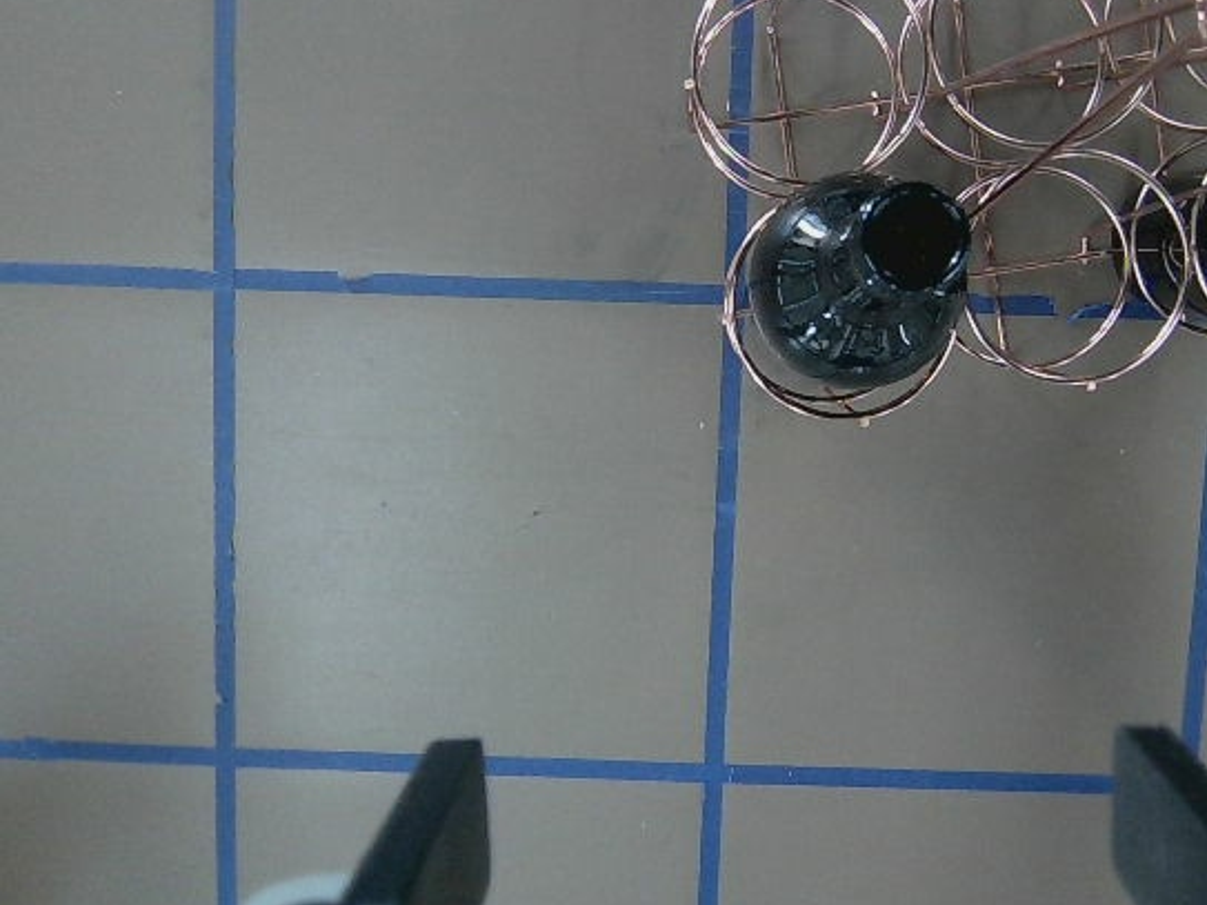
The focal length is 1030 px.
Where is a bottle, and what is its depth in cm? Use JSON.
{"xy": [832, 319], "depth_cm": 31.3}
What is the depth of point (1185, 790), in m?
0.125
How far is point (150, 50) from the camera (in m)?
0.479
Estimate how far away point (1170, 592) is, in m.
0.506
